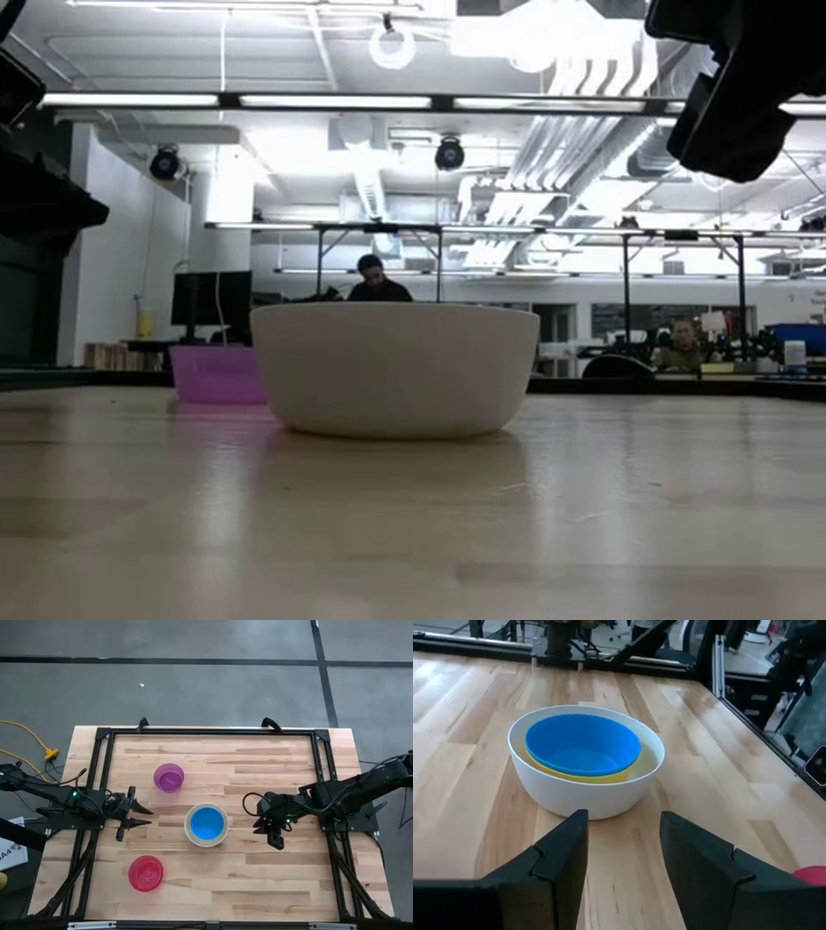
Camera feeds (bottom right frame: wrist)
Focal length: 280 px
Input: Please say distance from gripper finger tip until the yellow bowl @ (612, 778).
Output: 152 mm from the fingertips.
